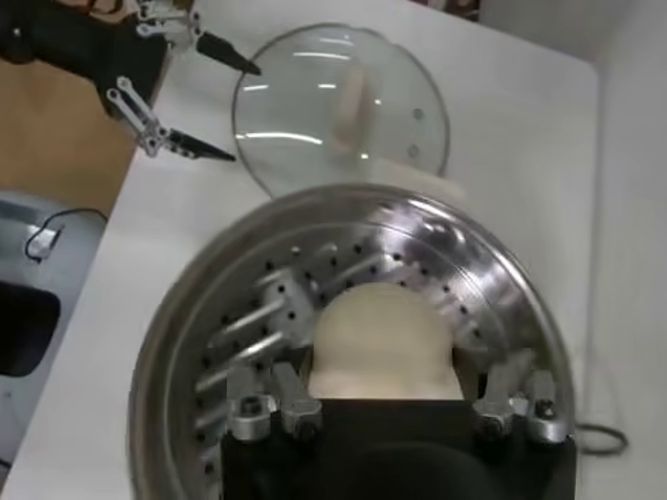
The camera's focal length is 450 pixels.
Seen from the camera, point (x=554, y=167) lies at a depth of sixty centimetres.
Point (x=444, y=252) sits thirty-seven centimetres from the camera.
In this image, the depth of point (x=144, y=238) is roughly fifty-one centimetres.
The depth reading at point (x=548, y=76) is sixty-four centimetres.
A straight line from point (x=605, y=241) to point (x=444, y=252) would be thirty-three centimetres long.
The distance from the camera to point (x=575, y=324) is fifty-five centimetres.
